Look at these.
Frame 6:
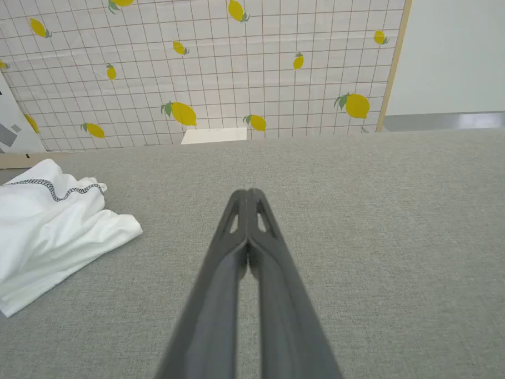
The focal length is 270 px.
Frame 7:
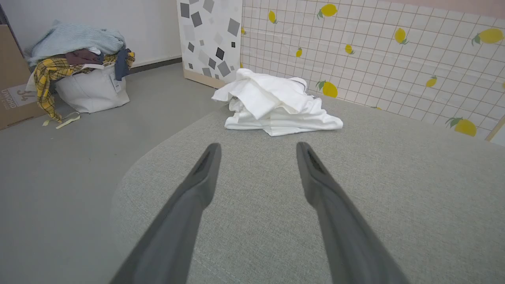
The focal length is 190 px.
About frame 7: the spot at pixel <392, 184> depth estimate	265 millimetres
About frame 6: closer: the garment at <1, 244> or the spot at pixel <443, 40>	The garment at <1, 244>
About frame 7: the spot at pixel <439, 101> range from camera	782 millimetres
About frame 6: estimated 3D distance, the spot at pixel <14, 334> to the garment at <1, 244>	83 millimetres
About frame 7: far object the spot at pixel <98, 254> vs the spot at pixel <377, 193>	The spot at pixel <98, 254>
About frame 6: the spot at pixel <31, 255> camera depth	205 millimetres
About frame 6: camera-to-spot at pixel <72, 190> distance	272 millimetres
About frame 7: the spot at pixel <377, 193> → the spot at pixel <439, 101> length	854 millimetres
